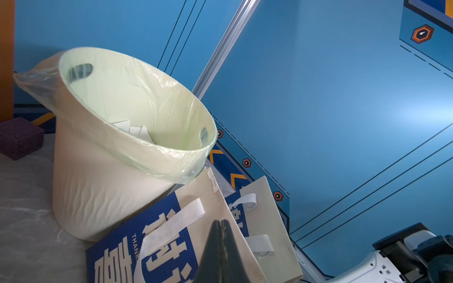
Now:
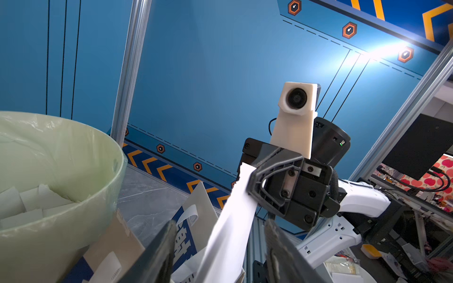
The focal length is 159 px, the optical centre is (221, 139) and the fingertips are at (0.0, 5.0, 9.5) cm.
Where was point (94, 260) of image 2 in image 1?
[182, 199]
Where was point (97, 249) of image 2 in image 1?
[186, 191]
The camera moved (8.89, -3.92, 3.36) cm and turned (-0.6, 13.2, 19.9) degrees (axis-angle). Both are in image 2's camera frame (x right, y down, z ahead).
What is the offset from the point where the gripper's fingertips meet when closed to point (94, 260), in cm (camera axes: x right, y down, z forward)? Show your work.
Match in image 1: (182, 199)
Lens distortion: small
With the camera's turn undone = (182, 199) rotated by (0.6, -13.2, -19.9) degrees = (166, 218)
Disparity in x = 166 - 94 = 72 px
Pixels from centre = 166 - 221 = -55 px
Depth = (focal length * move right - pixels from centre * move ahead) / disparity = (159 * 8.89 - (-55) * 3.36) / 72 = (1413.51 - (-184.8)) / 72 = 1598.31 / 72 = 22.2 cm
Right of the camera ~ -17.8 cm
Down from the camera ~ 16.0 cm
From the fingertips = (right, down, depth) - fingertips = (-17.8, 16.0, 22.2) - (0.0, 5.0, 9.5) = (-17.8, 11.0, 12.7) cm
Between the fingers? no
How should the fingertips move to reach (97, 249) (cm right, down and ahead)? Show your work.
Match in image 1: (186, 191)
Lens distortion: small
With the camera's turn undone = (186, 191) rotated by (0.6, -13.2, -19.9) degrees = (167, 208)
Disparity in x = 167 - 97 = 70 px
Pixels from centre = 167 - 221 = -54 px
Depth = (focal length * move right - pixels from centre * move ahead) / disparity = (159 * 8.89 - (-54) * 3.36) / 70 = (1413.51 - (-181.44)) / 70 = 1594.95 / 70 = 22.8 cm
Right of the camera ~ -17.9 cm
Down from the camera ~ 14.9 cm
From the fingertips = (right, down, depth) - fingertips = (-17.9, 14.9, 22.8) - (0.0, 5.0, 9.5) = (-17.9, 9.9, 13.3) cm
Between the fingers? no
